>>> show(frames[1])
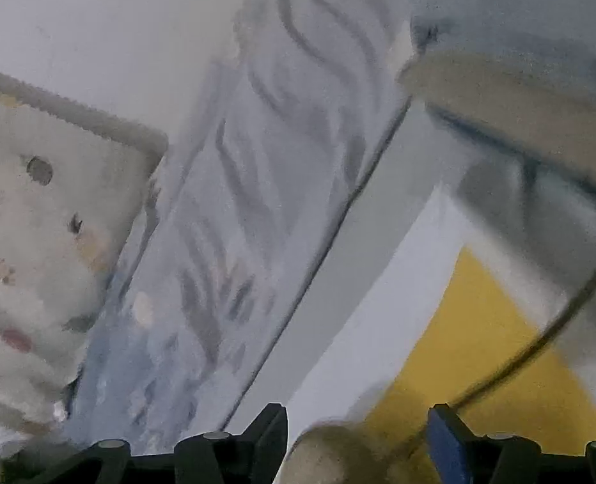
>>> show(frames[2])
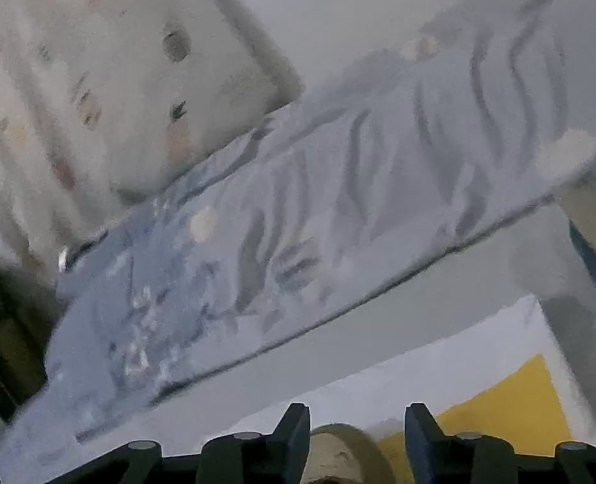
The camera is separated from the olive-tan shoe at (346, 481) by 249 mm.
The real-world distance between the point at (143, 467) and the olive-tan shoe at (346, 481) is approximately 203 mm.
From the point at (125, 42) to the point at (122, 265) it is 662 mm.
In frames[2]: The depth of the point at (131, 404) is 719 mm.
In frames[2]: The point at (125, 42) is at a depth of 1279 mm.
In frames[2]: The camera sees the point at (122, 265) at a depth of 1189 mm.
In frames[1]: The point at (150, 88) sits 1200 mm from the camera.
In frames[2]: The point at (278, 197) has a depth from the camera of 876 mm.
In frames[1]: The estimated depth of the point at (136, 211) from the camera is 1249 mm.
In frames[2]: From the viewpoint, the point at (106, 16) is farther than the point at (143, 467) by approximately 1183 mm.
